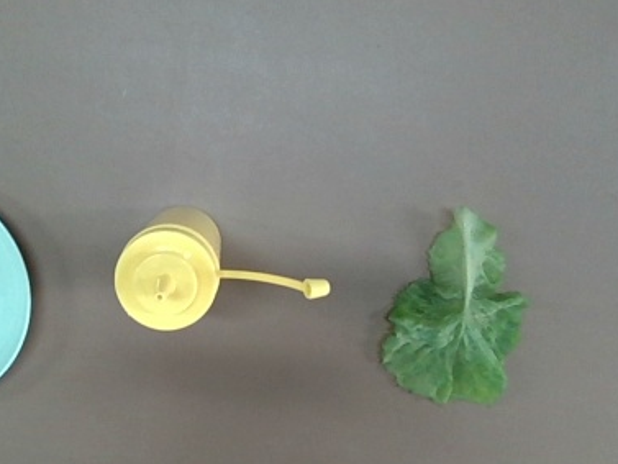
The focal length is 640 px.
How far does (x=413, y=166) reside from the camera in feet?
1.78

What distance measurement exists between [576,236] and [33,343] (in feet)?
1.56

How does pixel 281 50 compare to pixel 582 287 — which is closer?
pixel 281 50

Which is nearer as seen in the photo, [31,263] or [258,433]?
[31,263]

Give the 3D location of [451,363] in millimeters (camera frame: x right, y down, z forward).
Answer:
(121, 113, 552)

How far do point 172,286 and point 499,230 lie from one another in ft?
1.02

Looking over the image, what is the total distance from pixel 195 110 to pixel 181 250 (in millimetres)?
187

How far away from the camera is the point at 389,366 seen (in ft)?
1.82

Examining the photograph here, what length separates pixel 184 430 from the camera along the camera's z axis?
551mm

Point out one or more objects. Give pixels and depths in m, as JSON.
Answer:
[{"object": "bottle", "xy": [171, 268], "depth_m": 0.364}, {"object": "leaf", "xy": [454, 312], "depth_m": 0.543}]

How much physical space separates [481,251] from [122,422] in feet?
1.12

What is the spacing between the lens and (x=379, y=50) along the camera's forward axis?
52.9 centimetres

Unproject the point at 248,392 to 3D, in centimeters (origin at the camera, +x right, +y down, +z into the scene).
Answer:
(-5.4, 14.3, 55.3)

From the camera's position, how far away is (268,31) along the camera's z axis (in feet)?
1.70

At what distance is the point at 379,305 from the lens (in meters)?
0.56

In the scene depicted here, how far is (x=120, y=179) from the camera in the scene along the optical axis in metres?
0.52

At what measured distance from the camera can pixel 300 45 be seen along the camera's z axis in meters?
0.52
